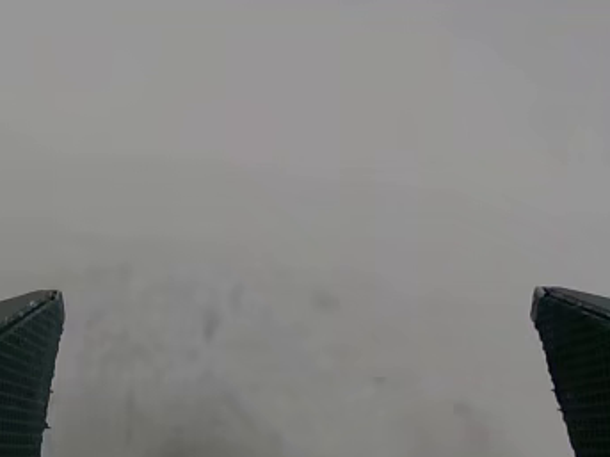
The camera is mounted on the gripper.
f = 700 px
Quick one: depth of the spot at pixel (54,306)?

approx. 0.096 m

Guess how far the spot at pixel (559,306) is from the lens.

approx. 0.101 m

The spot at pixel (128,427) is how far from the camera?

approx. 0.135 m

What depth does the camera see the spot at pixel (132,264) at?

approx. 0.170 m

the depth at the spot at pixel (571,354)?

approx. 0.099 m

